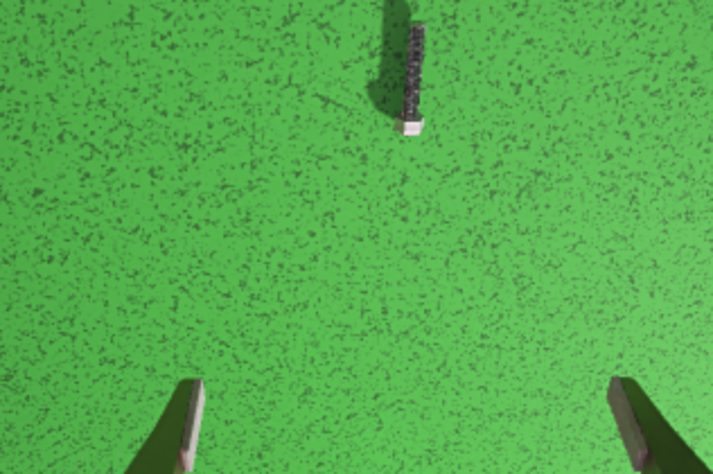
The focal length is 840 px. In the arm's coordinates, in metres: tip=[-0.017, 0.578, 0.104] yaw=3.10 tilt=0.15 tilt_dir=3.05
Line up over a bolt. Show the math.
Bolt: at (411, 82)
Spot straight below the gripper: (311, 73)
Offset right in the image ≈ 0.028 m
Offset up in the image ≈ -0.003 m
Image right, in the arm's axes = (cos(yaw), sin(yaw)) = (cos(3.10), sin(3.10)) = (-0.999, 0.042)
Image up, in the arm's axes = (-sin(yaw), cos(yaw)) = (-0.042, -0.999)
Move = offset right × image right + offset up × image up = 0.028 × (-0.999, 0.042) + (-0.003) × (-0.042, -0.999) = (-0.028, 0.004) m
New position = tip + move = (-0.017, 0.578) + (-0.028, 0.004) = (-0.045, 0.582) m
Length of the move = √((-0.028)² + 0.004²) = 0.028 m
Lined up before the move (within 0.02 m)? 0.028 ≥ 0.02, so no
